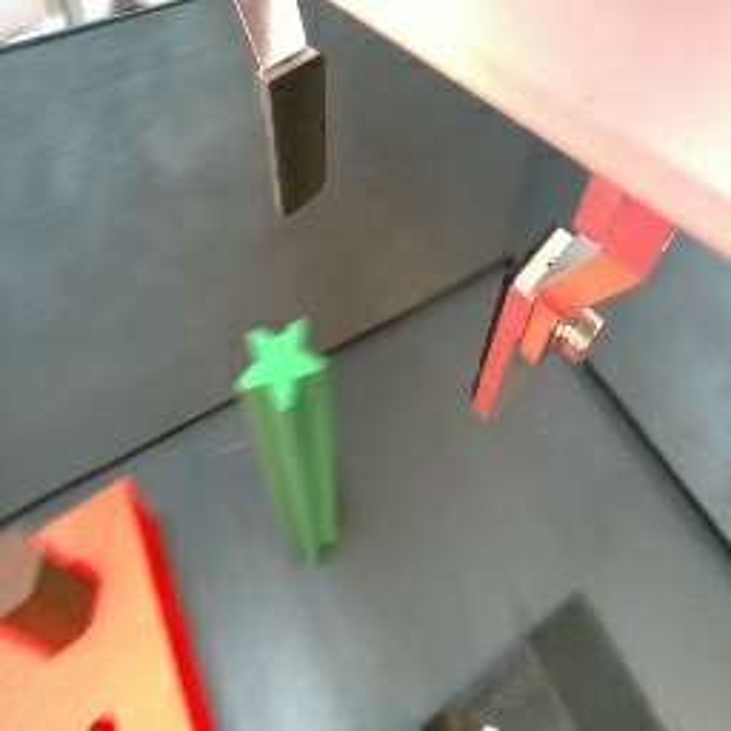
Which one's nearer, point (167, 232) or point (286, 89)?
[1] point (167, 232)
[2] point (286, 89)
2
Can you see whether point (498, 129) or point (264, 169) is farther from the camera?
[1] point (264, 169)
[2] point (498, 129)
2
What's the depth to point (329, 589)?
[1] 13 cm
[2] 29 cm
2
